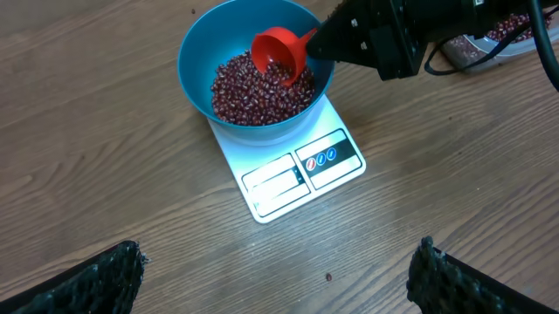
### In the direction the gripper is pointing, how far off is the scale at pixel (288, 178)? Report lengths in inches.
About 9.0 inches along the axis.

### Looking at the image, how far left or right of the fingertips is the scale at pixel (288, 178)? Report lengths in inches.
Probably 0.4 inches right.

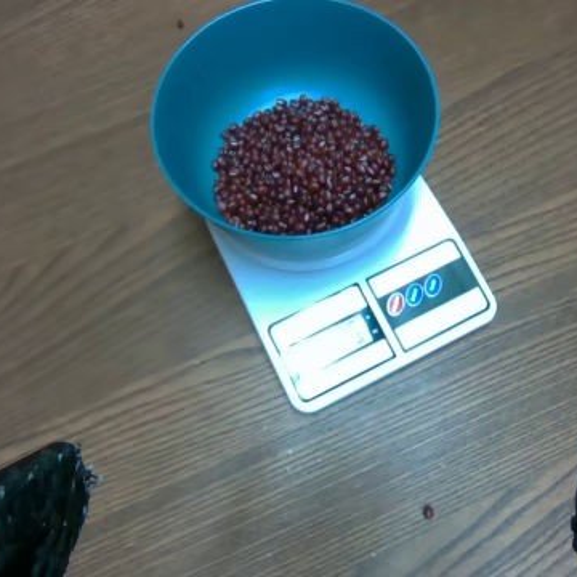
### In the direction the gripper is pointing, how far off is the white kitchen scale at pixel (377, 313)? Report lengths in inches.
About 9.2 inches along the axis.

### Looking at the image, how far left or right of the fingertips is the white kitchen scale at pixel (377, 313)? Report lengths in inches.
Probably 1.0 inches right.

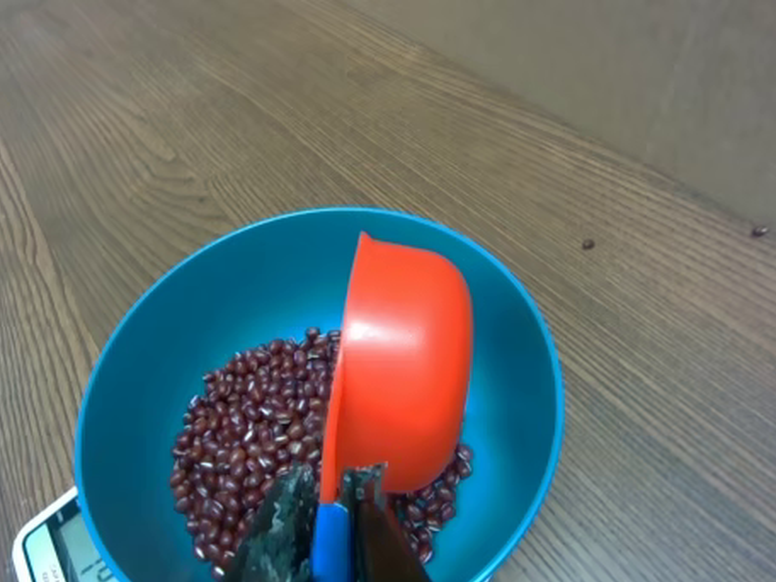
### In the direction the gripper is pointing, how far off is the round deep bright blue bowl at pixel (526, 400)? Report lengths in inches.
About 3.6 inches along the axis.

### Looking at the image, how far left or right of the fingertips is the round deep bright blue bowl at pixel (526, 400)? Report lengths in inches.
Probably 2.6 inches right.

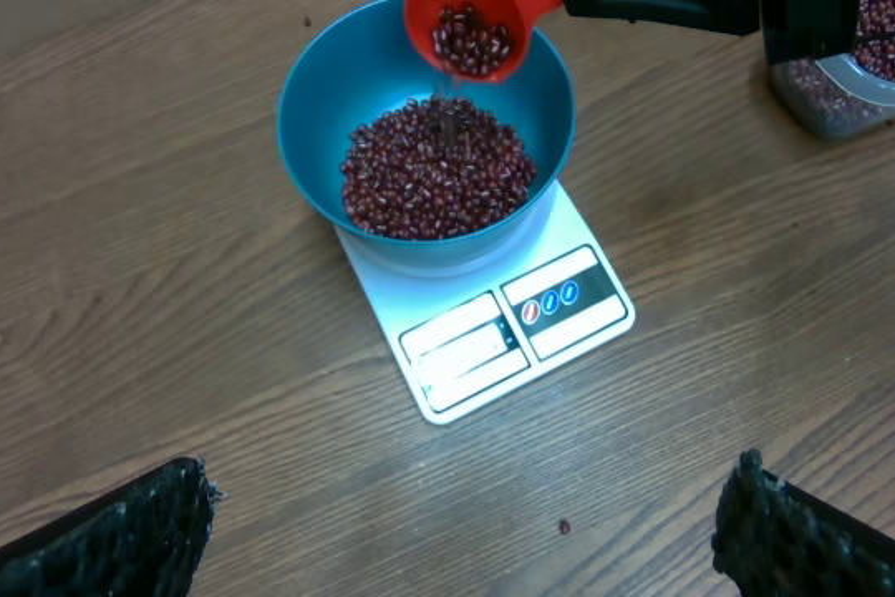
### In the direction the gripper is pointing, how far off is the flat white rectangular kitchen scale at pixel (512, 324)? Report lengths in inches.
About 9.2 inches along the axis.

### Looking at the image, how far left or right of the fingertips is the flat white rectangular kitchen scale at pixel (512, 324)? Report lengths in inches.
Probably 1.0 inches right.

